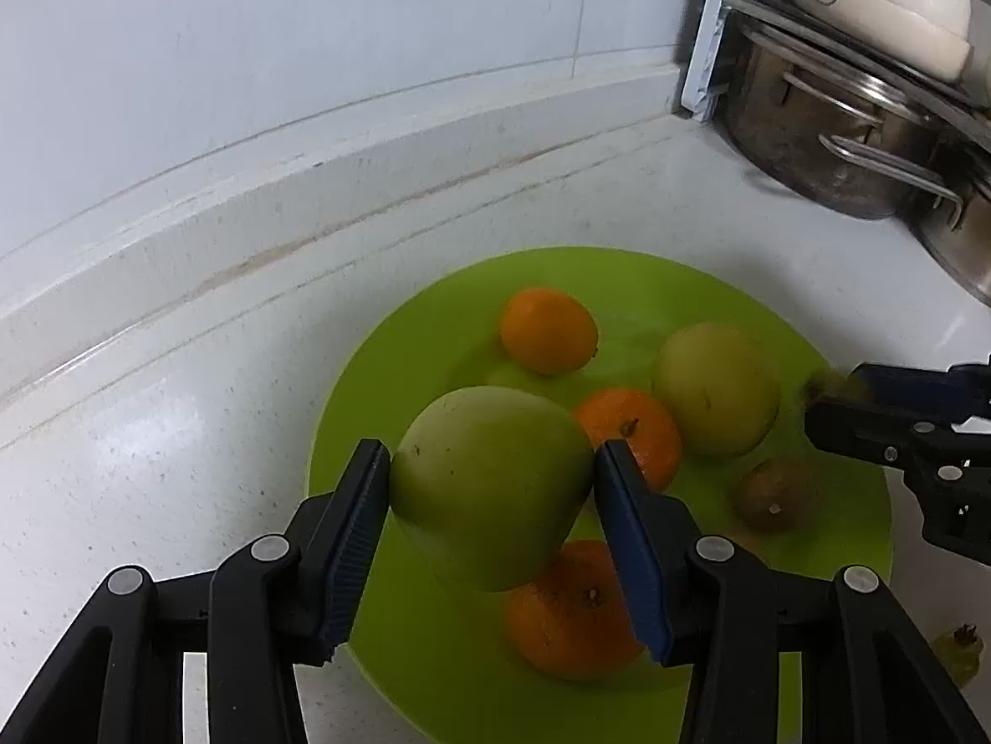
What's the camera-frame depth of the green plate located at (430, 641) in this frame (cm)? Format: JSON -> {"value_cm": 12.4}
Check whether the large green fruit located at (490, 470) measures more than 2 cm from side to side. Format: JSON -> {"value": true}
